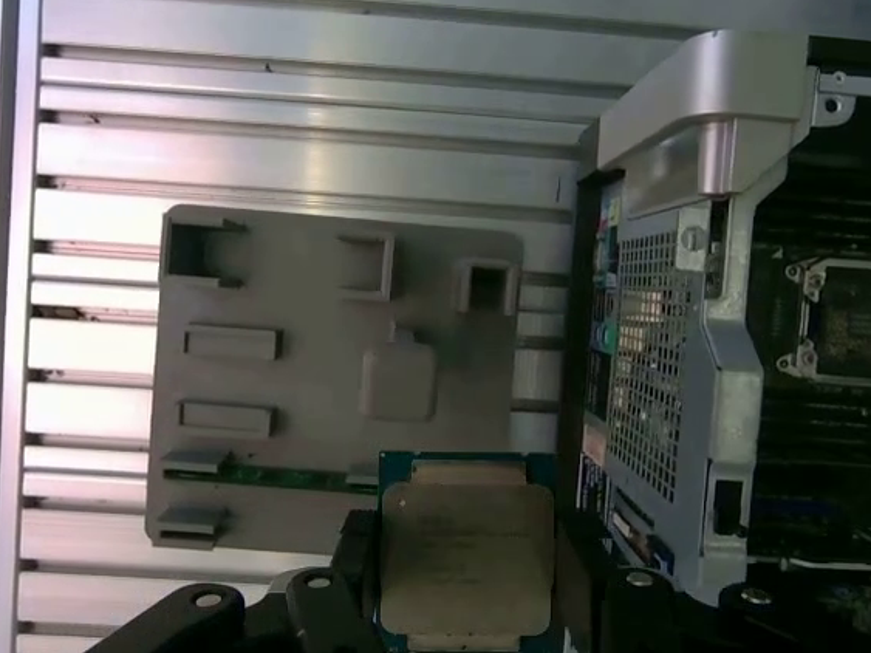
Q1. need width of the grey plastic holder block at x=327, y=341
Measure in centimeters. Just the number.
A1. 21.6

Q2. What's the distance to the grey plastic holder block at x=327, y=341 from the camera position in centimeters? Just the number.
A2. 37.2

